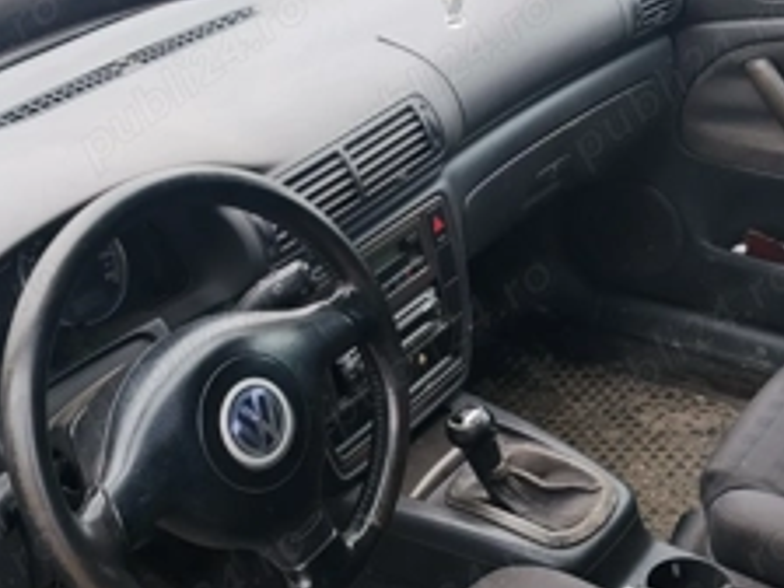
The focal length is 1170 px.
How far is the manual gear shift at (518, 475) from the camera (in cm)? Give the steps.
Edges: (446, 422), (605, 519)
Actual size ≈ 20.0 cm
Size in pixels = √((605 - 446)² + (519 - 422)²) = 186 px
Depth = focal length · actual size / size in pixels = 1170 · 20.0 / 186 = 125.8 cm
